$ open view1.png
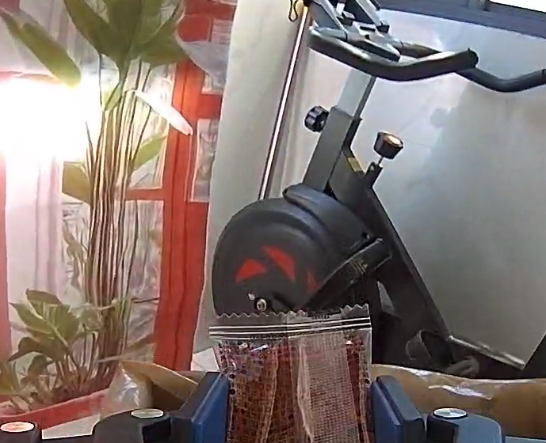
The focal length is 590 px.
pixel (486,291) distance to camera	1290 mm
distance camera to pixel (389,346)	1177 mm
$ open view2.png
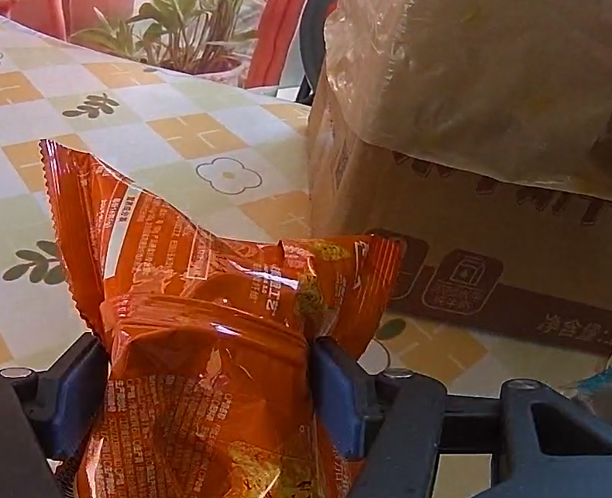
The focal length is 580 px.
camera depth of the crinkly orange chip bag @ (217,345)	129 mm
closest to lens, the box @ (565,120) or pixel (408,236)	the box @ (565,120)
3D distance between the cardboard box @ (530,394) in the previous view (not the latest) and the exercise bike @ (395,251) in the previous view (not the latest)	804 mm
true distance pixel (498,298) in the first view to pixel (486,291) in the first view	36 mm
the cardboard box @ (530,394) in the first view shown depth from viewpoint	320 mm
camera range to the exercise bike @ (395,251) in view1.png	1119 mm
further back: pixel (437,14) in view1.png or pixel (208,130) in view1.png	pixel (437,14) in view1.png
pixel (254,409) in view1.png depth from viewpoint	145 mm
